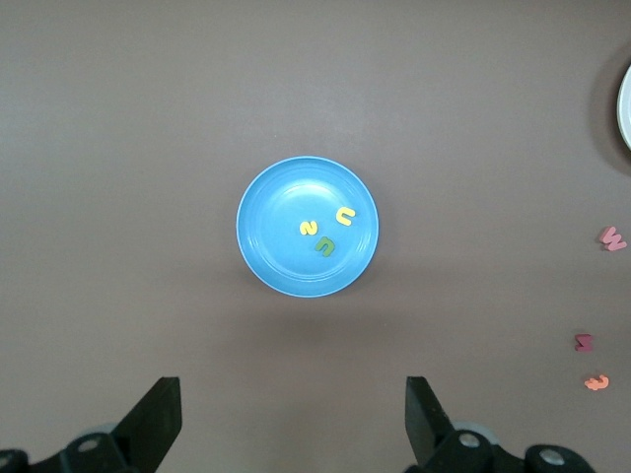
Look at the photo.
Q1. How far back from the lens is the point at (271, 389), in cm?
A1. 59.2

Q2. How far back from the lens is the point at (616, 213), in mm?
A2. 539

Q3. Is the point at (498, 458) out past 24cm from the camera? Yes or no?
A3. No

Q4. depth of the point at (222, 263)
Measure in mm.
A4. 566

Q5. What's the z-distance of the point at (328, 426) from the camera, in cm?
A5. 59.8

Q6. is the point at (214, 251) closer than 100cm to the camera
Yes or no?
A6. Yes

